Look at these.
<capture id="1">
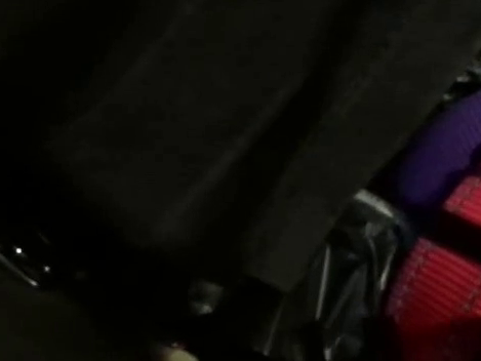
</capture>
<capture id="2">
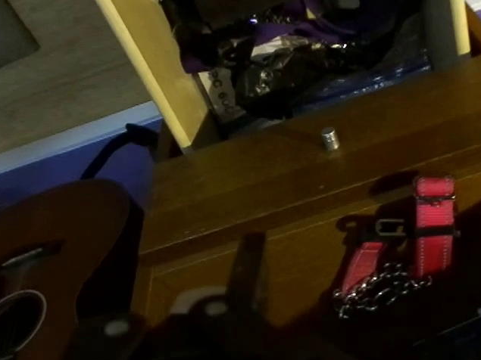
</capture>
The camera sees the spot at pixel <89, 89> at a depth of 158.4 centimeters.
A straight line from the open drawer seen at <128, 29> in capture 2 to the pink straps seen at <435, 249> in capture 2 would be 32.3 centimeters long.
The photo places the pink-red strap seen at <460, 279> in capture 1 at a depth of 13.4 centimeters.
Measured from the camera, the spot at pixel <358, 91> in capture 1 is 13.1 centimeters away.
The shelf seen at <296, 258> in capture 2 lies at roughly 46.2 centimeters from the camera.
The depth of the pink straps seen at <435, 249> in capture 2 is 41.8 centimeters.
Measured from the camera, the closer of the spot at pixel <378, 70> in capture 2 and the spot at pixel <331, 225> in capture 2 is the spot at pixel <331, 225> in capture 2.
